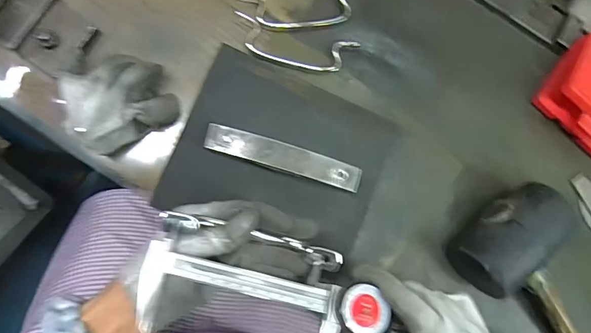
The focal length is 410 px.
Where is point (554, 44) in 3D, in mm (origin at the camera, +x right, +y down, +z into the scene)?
(298, -139, 477)

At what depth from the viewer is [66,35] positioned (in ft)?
1.251

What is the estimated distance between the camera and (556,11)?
1.595 feet

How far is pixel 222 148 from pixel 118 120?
3.65 inches

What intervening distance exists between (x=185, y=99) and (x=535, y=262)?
0.379 m

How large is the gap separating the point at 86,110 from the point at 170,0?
155 mm

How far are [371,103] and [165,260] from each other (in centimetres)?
27.1

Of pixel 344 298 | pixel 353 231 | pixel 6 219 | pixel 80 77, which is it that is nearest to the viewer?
pixel 344 298

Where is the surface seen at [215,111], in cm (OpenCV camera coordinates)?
(-8.1, -5.5, 41.0)

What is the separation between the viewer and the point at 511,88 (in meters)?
0.476

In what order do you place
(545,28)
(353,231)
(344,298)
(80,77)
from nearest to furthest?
(344,298)
(80,77)
(353,231)
(545,28)

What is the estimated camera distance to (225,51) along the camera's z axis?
0.417 meters

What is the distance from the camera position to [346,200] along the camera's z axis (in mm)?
419

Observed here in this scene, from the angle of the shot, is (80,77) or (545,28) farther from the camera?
(545,28)

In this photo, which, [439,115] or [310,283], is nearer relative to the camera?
[310,283]

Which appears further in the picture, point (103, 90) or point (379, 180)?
point (379, 180)

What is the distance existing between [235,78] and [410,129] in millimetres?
194

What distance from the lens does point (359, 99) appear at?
0.433 meters

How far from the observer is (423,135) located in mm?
448

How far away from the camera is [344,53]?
1.433ft

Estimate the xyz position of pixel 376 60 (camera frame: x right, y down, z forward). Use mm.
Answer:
(87, -115, 445)

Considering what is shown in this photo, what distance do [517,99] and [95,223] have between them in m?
0.538

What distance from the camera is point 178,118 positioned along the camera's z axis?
1.343 feet
